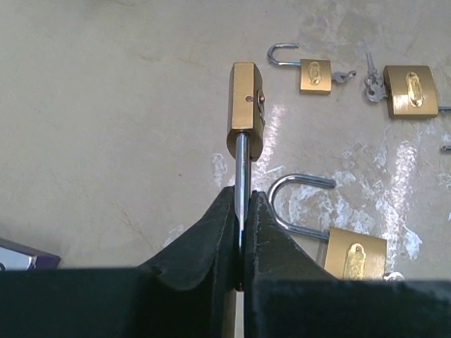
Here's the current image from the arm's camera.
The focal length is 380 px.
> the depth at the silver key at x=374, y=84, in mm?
About 386 mm.
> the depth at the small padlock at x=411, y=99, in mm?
About 370 mm.
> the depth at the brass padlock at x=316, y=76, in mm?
About 383 mm.
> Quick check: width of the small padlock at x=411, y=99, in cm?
About 4.7 cm.
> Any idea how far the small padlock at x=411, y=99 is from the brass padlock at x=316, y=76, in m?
About 0.096 m.
